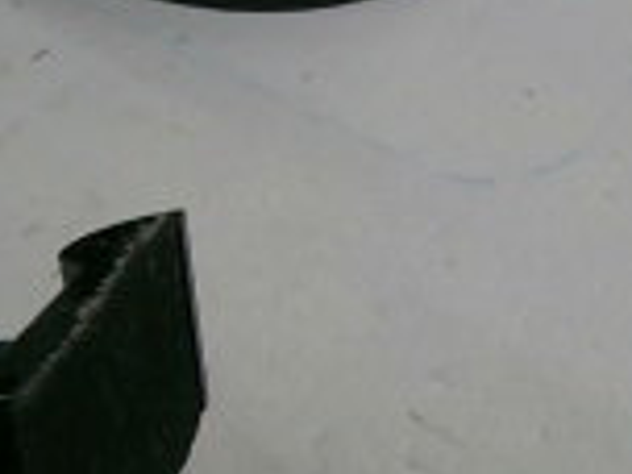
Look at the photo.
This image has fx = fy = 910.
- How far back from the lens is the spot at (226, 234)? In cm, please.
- 21.0 cm
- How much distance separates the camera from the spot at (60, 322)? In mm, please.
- 86 mm
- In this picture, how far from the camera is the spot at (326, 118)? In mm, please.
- 239 mm
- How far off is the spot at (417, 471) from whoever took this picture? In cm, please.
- 16.6 cm
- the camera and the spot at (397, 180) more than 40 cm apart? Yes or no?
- no
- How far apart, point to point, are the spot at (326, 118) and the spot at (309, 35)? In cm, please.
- 3.7 cm
